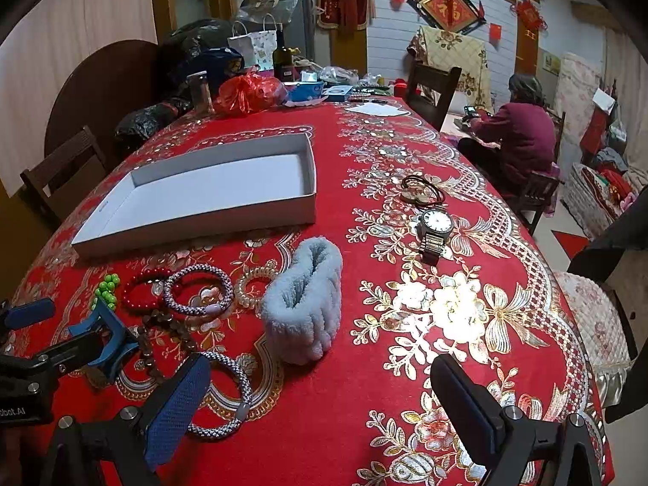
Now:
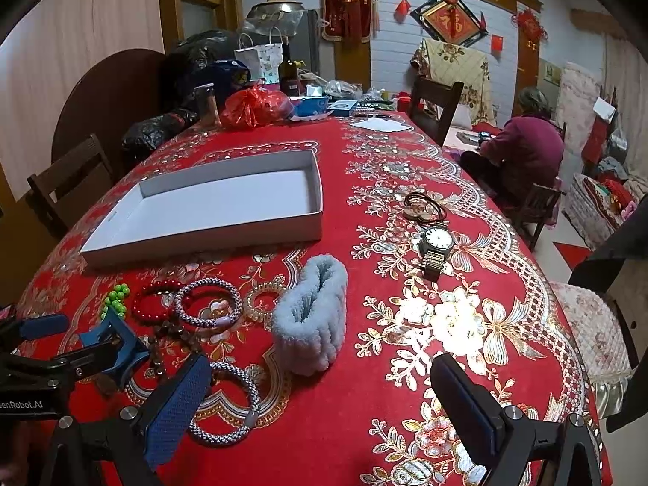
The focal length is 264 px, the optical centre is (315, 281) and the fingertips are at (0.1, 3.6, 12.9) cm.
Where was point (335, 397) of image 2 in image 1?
[330, 387]
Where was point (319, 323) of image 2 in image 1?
[311, 309]
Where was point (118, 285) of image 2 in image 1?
[108, 275]
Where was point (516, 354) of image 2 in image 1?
[518, 342]
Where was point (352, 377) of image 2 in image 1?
[348, 366]
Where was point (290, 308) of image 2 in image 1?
[281, 293]
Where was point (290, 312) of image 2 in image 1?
[280, 298]
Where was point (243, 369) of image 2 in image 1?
[233, 359]
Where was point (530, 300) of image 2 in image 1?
[532, 286]
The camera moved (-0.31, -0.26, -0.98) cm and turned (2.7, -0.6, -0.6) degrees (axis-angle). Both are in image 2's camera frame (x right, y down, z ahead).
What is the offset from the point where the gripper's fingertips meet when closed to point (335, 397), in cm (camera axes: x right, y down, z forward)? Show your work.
Same point in image 1: (330, 387)
Lens distortion: small
Corrected for the turn = (330, 387) rotated by (-2.7, 0.6, 0.6) degrees = (332, 402)
Disparity in y = 402 - 397 = 5 px, too small to triangulate
Depth by eye ≈ 16.4 cm
Right of the camera ≈ 1.4 cm
Down from the camera ≈ 7.8 cm
From the fingertips = (right, down, depth) - fingertips = (1.4, 7.8, 16.4) - (0.1, 3.6, 12.9) = (1.3, 4.2, 3.5) cm
If I closed now, would that point be between the fingertips? no
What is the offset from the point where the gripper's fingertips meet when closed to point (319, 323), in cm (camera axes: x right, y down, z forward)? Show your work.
Same point in image 1: (311, 309)
Lens distortion: small
Corrected for the turn = (311, 309) rotated by (-2.7, 0.6, 0.6) degrees = (313, 322)
Disparity in x = 313 - 319 = -6 px, too small to triangulate
Depth by eye ≈ 15.0 cm
Right of the camera = (x - centre x) * depth / focal length = (319 - 315) * 15.0 / 264 = 0.2 cm
Down from the camera = (y - centre y) * depth / focal length = (323 - 281) * 15.0 / 264 = 2.4 cm
From the fingertips = (right, down, depth) - fingertips = (0.2, 2.4, 15.0) - (0.1, 3.6, 12.9) = (0.1, -1.2, 2.1) cm
If I closed now, would that point be between the fingertips? no
